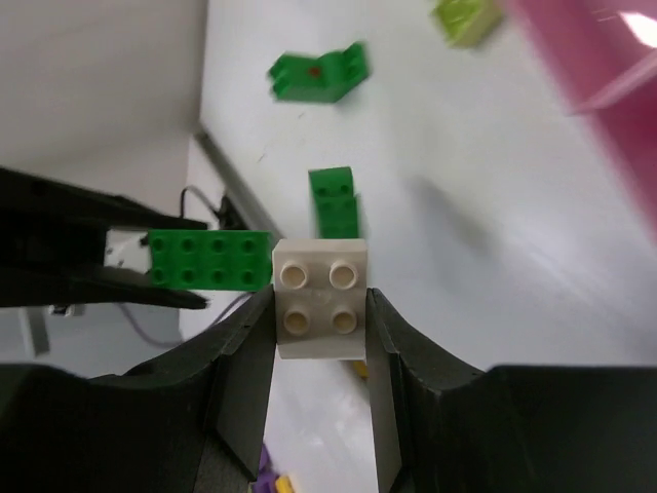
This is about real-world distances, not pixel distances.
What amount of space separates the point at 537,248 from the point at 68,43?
0.710 metres

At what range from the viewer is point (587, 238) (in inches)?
9.23

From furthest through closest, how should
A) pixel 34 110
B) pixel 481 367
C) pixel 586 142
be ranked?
pixel 34 110
pixel 481 367
pixel 586 142

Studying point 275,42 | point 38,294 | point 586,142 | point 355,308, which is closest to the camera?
point 355,308

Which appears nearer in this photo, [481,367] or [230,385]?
[230,385]

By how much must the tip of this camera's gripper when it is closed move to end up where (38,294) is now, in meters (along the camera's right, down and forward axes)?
(-0.136, 0.005, 0.040)

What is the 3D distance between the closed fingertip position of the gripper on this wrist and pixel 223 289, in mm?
81

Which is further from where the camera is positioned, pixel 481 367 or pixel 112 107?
pixel 112 107

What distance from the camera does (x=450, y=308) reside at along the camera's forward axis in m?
0.329

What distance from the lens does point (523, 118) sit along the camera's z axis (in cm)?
25.6

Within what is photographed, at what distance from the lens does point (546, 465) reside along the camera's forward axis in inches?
1.13

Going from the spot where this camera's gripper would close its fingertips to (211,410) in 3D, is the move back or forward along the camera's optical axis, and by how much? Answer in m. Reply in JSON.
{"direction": "back", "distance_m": 0.079}

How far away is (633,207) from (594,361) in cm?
9.4

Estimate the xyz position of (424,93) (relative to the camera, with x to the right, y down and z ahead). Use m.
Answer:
(0.069, -0.118, 0.318)

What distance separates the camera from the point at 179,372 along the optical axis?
0.232 feet

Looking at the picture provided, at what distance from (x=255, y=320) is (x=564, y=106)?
22.5 cm

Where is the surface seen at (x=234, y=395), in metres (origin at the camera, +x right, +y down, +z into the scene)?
(-0.022, 0.032, 0.085)

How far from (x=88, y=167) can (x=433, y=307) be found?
698mm

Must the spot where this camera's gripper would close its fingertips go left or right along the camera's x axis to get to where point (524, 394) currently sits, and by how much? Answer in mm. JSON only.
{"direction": "right", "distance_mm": 21}

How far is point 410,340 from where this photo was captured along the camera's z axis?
0.302 feet

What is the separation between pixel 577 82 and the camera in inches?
6.78

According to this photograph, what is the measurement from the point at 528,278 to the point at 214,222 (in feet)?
1.993

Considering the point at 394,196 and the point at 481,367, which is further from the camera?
the point at 394,196

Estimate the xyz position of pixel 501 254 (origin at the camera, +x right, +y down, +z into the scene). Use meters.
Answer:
(0.116, 0.007, 0.283)

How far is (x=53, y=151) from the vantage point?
0.689 m

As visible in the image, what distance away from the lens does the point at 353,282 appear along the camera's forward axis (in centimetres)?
13.2

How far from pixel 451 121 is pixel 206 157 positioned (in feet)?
1.774
